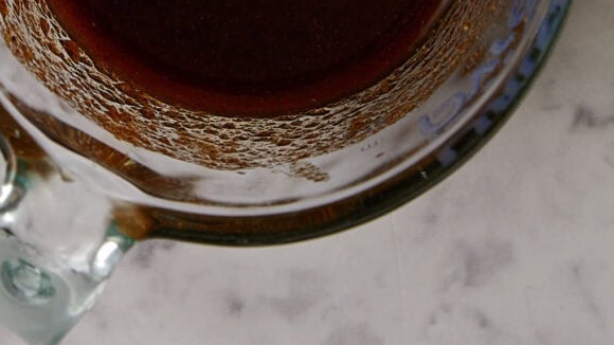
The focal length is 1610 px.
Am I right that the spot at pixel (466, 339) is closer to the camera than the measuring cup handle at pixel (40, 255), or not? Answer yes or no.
no

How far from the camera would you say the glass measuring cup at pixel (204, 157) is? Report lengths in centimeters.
31.7cm

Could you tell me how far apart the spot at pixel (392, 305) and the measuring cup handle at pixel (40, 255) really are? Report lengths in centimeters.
9.7cm

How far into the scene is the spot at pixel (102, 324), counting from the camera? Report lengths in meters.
0.361m

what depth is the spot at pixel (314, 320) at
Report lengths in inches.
14.0in

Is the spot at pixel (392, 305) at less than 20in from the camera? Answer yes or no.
yes

